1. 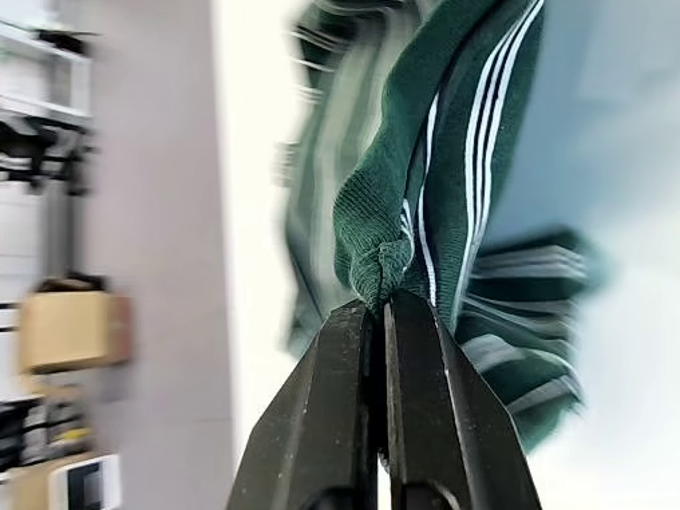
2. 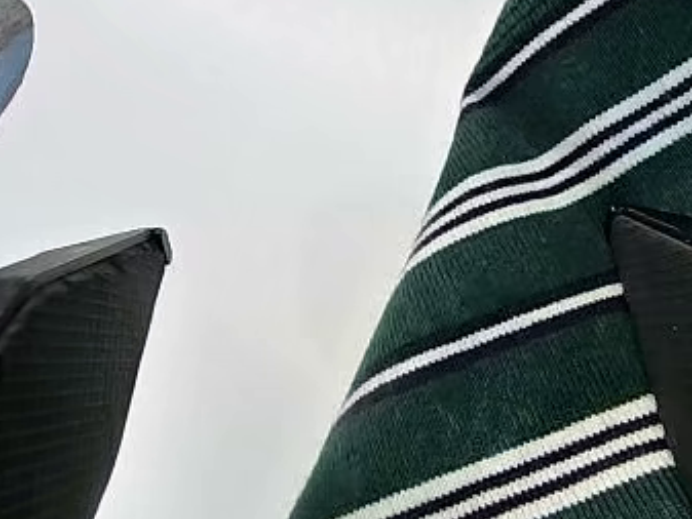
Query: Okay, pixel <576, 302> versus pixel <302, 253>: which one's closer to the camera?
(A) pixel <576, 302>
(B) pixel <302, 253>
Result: A
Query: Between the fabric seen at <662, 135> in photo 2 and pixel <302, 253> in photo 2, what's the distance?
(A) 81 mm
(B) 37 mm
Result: A
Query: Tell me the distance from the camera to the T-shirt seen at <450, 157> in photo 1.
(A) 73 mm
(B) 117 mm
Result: B
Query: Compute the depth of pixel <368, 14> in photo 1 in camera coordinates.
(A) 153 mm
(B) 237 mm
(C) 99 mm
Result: B
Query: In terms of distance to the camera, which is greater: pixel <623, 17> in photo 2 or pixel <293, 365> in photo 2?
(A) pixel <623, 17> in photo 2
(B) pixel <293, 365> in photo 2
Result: B
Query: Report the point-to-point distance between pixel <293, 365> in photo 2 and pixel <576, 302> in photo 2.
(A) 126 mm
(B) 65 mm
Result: B
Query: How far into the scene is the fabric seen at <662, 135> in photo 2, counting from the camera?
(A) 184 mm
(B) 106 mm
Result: B
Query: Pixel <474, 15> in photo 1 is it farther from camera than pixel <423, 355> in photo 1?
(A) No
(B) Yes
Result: B
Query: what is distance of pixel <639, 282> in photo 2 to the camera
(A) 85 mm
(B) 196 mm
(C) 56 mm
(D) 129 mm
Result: A
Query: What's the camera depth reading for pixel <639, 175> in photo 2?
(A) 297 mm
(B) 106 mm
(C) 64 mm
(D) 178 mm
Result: B
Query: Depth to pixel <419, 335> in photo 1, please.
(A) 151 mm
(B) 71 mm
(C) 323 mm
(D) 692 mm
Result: B
